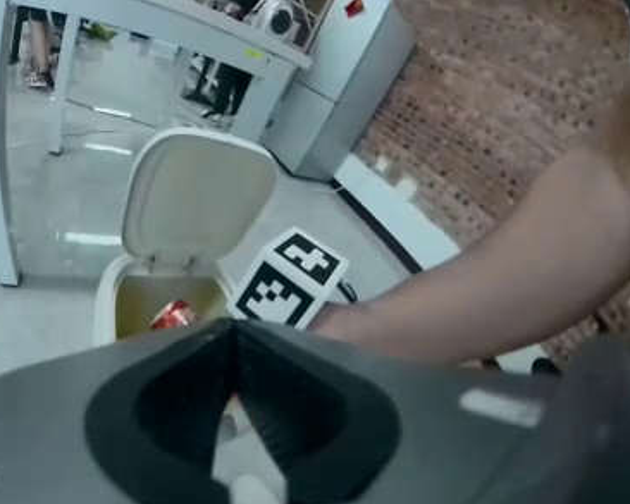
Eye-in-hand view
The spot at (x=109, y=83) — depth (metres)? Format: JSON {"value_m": 1.371}
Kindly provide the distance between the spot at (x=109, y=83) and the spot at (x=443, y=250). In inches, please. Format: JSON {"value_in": 113.7}
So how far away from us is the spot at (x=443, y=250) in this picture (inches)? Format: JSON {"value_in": 70.5}
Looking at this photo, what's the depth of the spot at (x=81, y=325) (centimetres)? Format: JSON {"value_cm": 46.4}
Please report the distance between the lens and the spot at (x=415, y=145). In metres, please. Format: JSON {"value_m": 1.844}
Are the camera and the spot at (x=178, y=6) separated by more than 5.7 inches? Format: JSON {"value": true}
